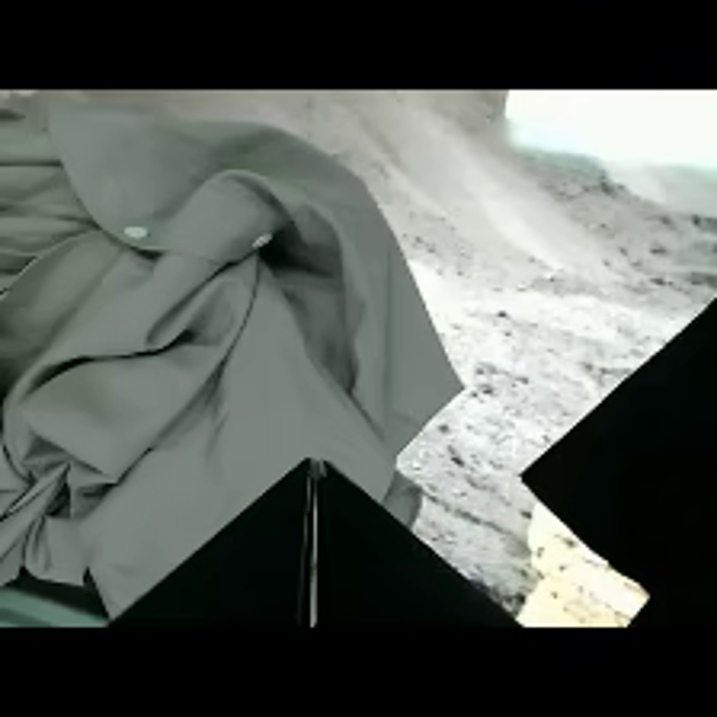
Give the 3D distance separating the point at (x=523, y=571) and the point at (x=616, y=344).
Around 128 millimeters

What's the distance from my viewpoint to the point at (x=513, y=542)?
Around 390 millimeters

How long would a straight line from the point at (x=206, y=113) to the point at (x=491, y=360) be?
Around 229 millimeters

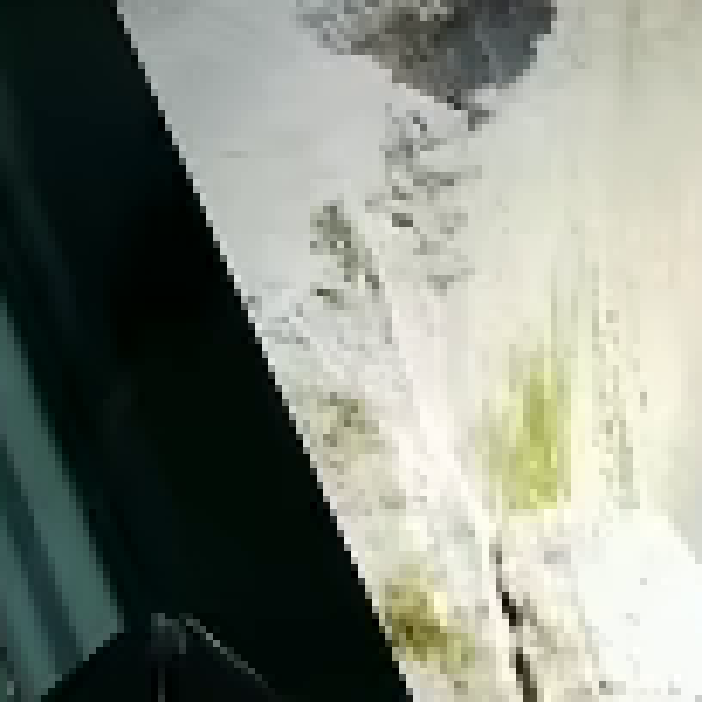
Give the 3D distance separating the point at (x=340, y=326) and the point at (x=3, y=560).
Around 118 millimeters

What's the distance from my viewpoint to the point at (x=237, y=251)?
Around 456 millimeters

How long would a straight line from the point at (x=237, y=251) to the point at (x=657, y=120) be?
Around 119 millimeters

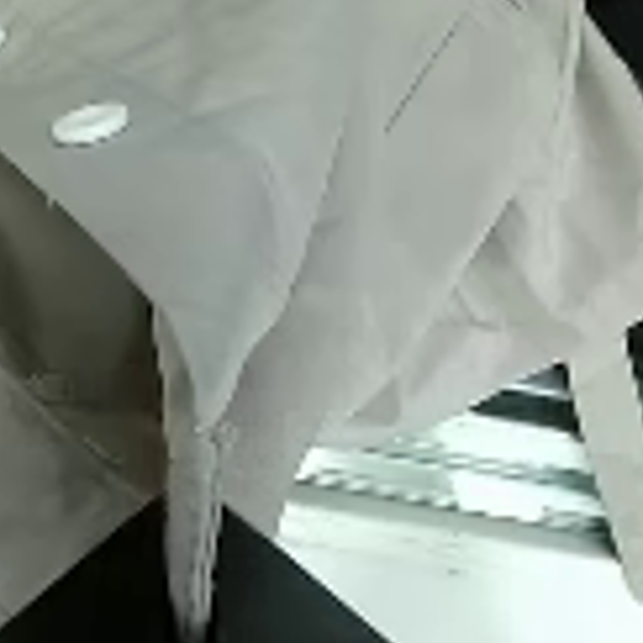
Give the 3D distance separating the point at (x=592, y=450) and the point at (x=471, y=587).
Around 71 millimeters

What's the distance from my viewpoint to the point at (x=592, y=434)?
Around 447 millimeters

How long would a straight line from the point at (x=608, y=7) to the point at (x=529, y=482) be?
Around 168 millimeters

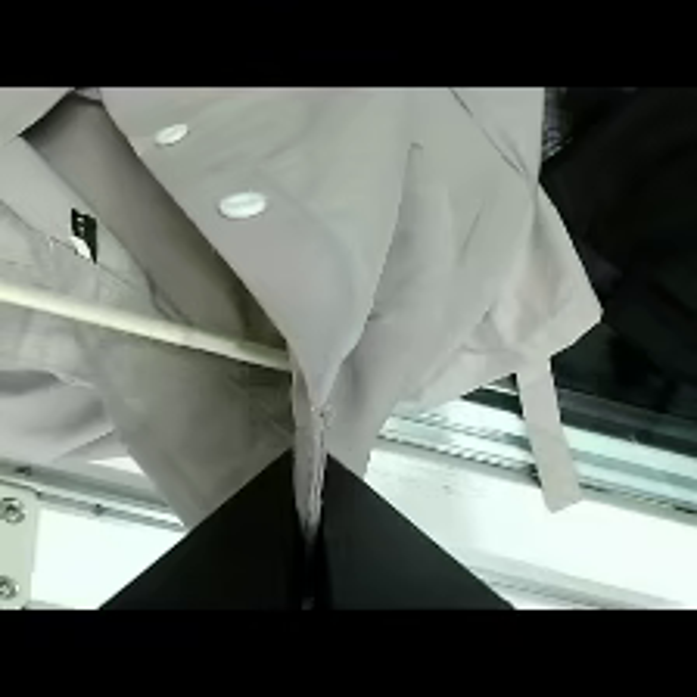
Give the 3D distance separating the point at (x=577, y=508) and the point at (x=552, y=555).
Around 40 millimeters

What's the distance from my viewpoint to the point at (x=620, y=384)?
Around 447 millimeters

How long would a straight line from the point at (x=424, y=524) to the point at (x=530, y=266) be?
Around 194 millimeters

